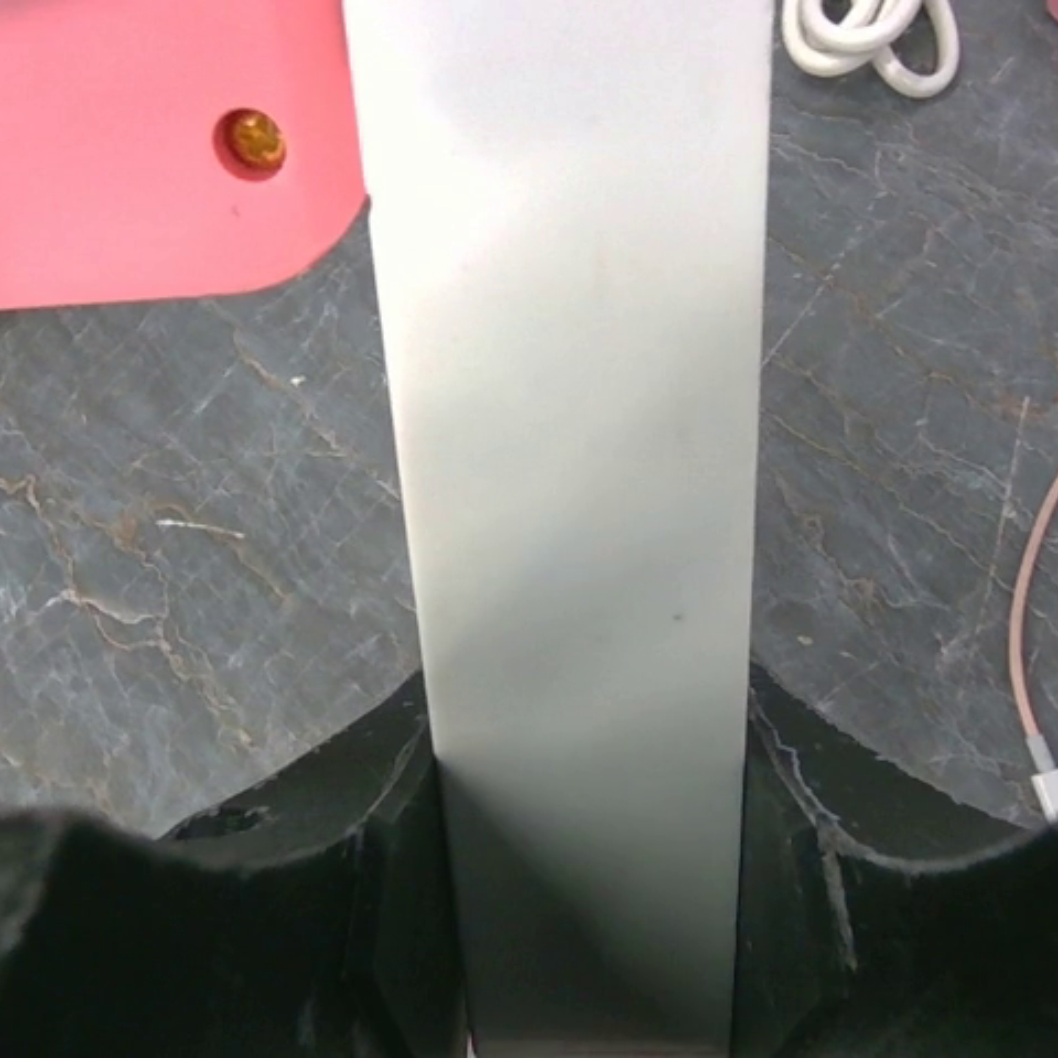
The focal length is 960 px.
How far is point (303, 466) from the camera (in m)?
0.32
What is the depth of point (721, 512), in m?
0.08
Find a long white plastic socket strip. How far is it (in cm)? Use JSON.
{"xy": [560, 120], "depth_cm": 7.2}
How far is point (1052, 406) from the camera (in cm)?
27.6
